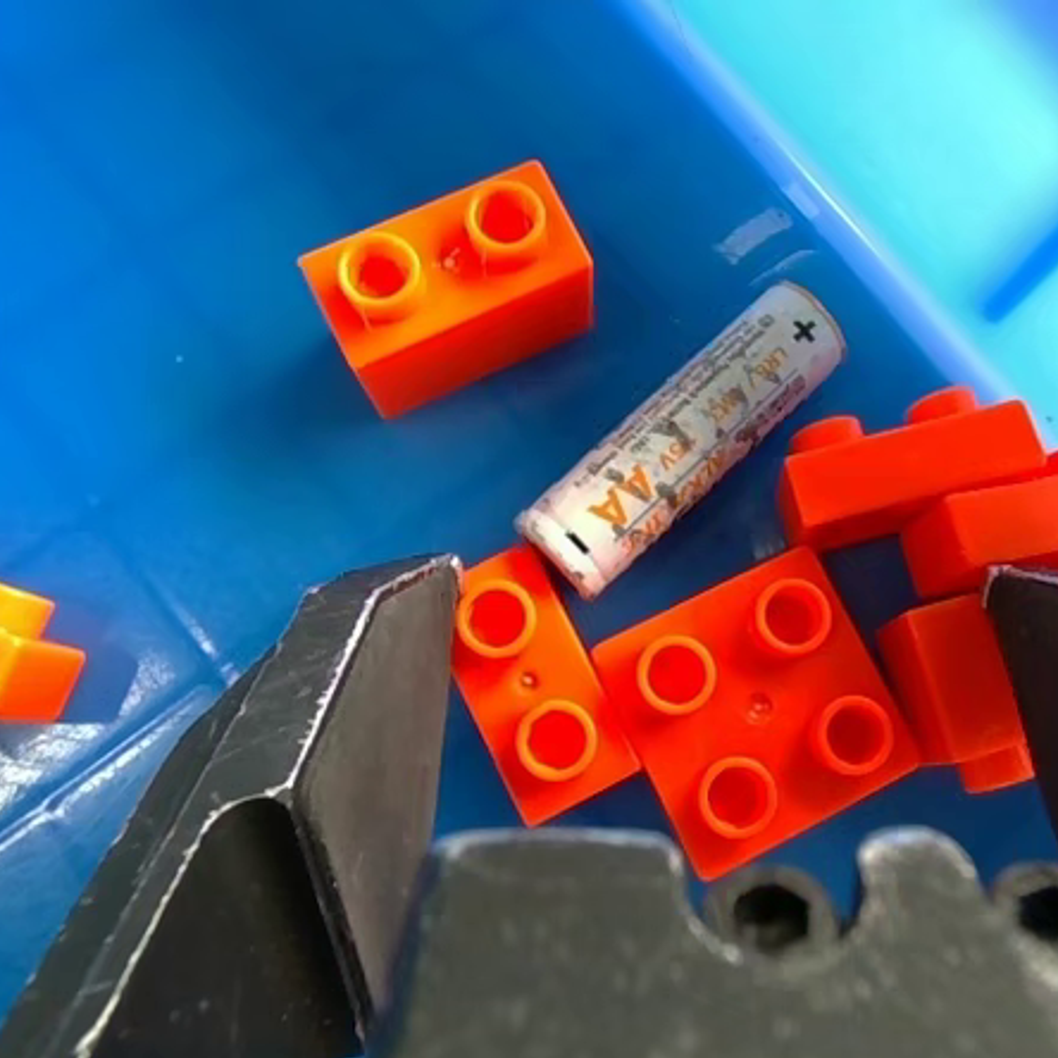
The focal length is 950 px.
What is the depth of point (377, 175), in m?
0.131
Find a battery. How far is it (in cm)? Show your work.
Position in the image: (675, 475)
Opposite edges: (553, 561), (826, 308)
Size in pixels = √((826 − 553)² + (561 − 308)²) = 372 px
Real size ≈ 4.8 cm
Distance = focal length × real size ÷ size in pixels = 950 × 4.8 ÷ 372 = 12.3 cm
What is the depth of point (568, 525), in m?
0.110
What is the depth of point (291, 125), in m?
0.132
